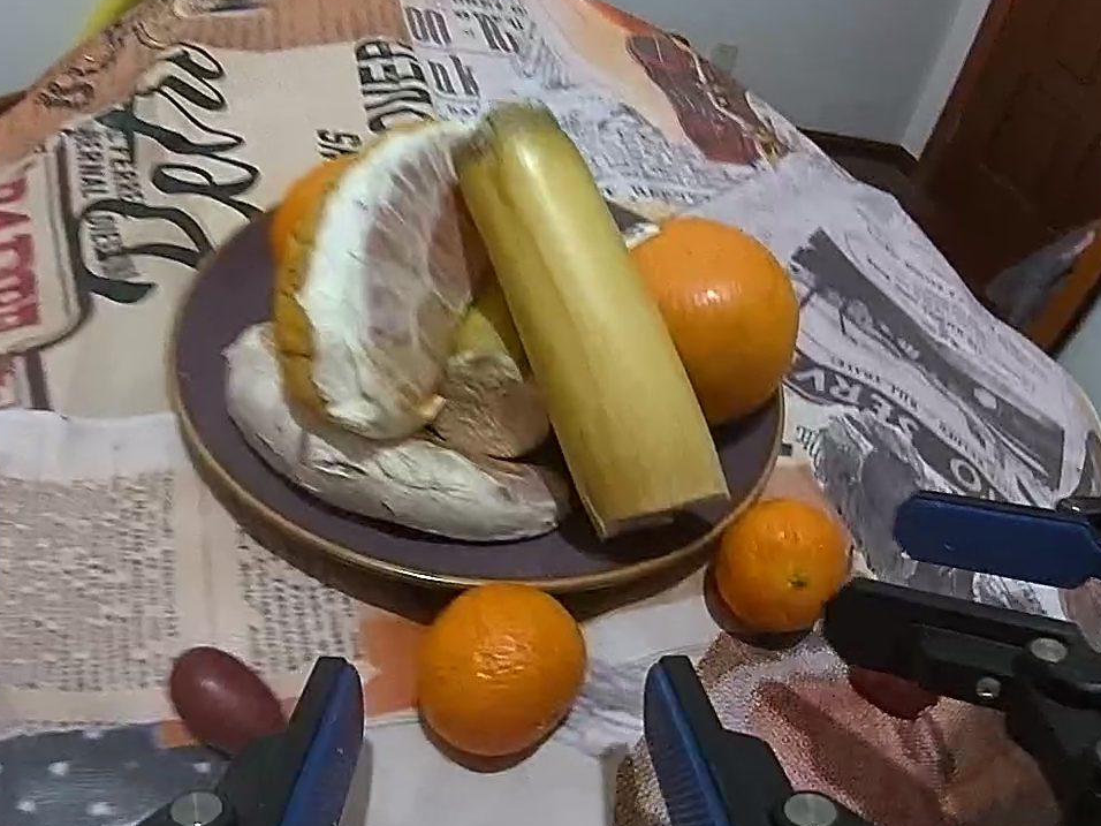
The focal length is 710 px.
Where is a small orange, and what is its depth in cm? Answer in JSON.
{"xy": [502, 659], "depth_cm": 13.6}
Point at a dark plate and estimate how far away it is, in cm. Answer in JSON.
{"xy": [233, 290], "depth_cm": 21.2}
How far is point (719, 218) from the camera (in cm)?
30.8
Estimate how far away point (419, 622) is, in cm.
16.9
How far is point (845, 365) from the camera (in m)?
0.260
